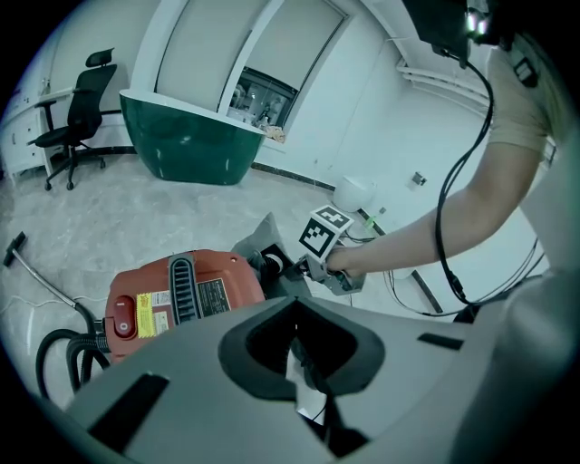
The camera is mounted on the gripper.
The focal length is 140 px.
(1) Which one is farther, camera-wise: the green curved counter at x=195, y=146 or the vacuum at x=182, y=294?
A) the vacuum B) the green curved counter
Solution: B) the green curved counter
(2) please estimate depth for pixel x=268, y=231
A) 34.5 cm B) 67.7 cm C) 48.3 cm D) 94.9 cm
Solution: A) 34.5 cm
(3) I'm checking: pixel x=340, y=146 further than 80 cm from the camera?
A) Yes B) No
Solution: A) Yes
